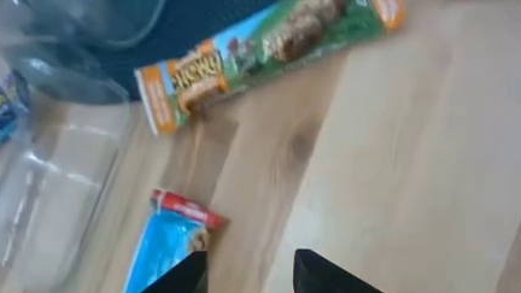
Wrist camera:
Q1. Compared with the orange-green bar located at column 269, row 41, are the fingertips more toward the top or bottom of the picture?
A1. bottom

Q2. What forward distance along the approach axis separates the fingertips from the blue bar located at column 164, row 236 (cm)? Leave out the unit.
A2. 8.3

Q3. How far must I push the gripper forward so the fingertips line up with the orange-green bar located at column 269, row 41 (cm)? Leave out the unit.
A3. 11.0

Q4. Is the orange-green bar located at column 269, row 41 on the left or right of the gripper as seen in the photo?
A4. right

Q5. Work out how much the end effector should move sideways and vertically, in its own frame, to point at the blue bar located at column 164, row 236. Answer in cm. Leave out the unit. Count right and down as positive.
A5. [-3.7, 2.9]

